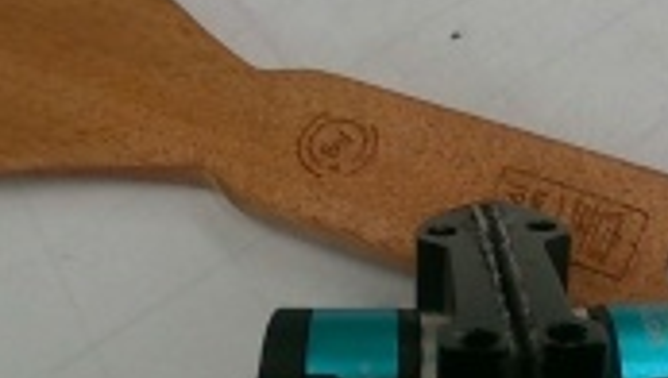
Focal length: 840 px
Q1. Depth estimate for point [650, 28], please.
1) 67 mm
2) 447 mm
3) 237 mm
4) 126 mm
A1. 4

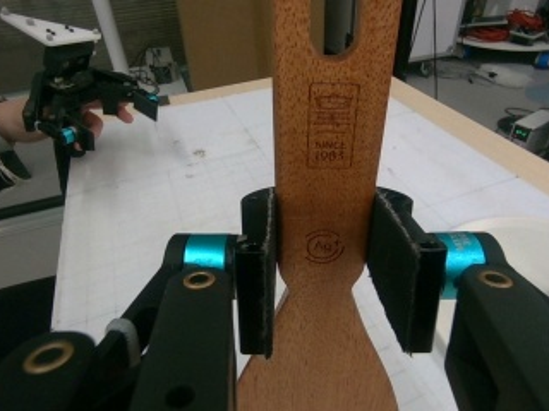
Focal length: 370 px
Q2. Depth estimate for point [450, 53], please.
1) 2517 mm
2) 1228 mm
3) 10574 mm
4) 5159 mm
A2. 1

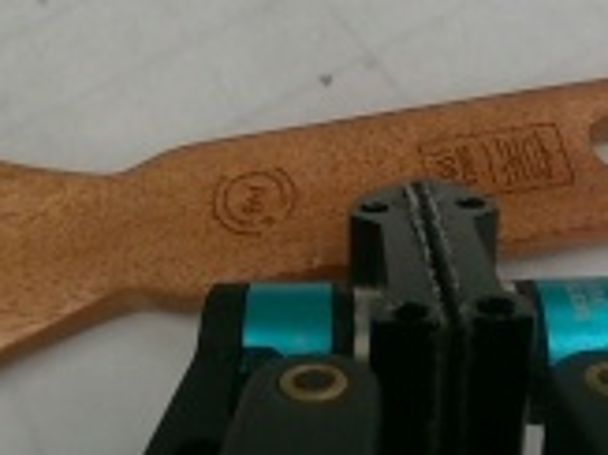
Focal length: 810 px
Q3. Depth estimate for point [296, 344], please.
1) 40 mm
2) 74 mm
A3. 2

